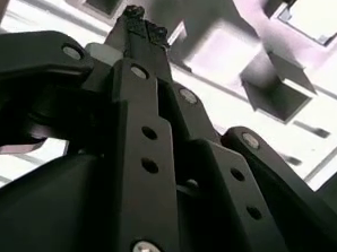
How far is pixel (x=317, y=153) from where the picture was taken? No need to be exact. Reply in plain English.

From where the picture was taken, pixel (x=317, y=153) is about 0.46 m away.

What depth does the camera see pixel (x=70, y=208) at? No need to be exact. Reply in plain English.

Looking through the camera, pixel (x=70, y=208) is about 0.08 m away.

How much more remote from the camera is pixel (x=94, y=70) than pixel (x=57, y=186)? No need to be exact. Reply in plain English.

The camera's distance to pixel (x=94, y=70) is greater than its distance to pixel (x=57, y=186) by 0.04 m.

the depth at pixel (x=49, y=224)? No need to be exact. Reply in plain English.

The camera sees pixel (x=49, y=224) at a depth of 0.07 m.

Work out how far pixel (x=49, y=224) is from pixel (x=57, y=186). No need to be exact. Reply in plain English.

Pixel (x=49, y=224) and pixel (x=57, y=186) are 0.01 m apart.

